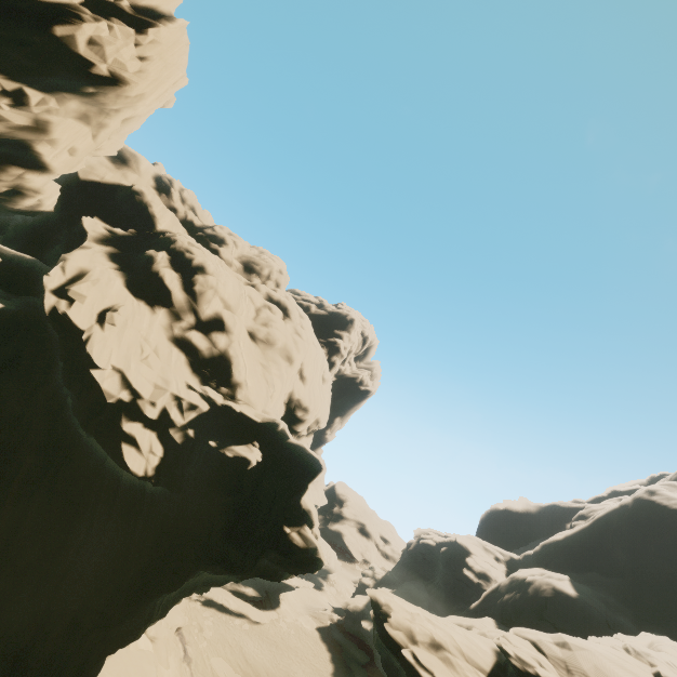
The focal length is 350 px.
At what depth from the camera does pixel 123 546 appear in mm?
15932

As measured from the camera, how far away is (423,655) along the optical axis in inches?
792

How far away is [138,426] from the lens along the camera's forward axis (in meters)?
16.5

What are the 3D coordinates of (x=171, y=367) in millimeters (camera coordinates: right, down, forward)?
(-9886, 1680, 20340)

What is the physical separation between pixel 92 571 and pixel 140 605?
281cm

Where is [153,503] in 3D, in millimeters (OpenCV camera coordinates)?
(-9400, 8324, 17467)

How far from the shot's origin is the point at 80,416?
16195 millimetres

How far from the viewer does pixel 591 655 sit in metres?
19.3

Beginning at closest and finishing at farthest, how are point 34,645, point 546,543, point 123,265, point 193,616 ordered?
point 34,645, point 123,265, point 193,616, point 546,543

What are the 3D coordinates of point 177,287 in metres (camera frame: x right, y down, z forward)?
(-11.83, -3.78, 25.27)

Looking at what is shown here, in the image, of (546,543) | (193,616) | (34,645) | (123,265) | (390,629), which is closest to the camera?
(34,645)

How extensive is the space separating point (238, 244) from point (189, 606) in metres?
42.0

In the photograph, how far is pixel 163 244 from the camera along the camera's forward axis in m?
30.8

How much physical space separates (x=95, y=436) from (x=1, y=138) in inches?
804

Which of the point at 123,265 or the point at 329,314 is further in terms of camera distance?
the point at 329,314

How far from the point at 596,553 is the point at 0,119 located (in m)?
73.8

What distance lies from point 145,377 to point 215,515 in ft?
25.8

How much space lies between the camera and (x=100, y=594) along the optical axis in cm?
1474

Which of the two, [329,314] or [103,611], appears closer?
[103,611]

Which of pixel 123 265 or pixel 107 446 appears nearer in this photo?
pixel 107 446

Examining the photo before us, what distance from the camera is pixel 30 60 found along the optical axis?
17.8 meters

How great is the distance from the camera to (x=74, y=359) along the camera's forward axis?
53.6 feet

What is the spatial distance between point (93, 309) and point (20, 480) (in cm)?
881
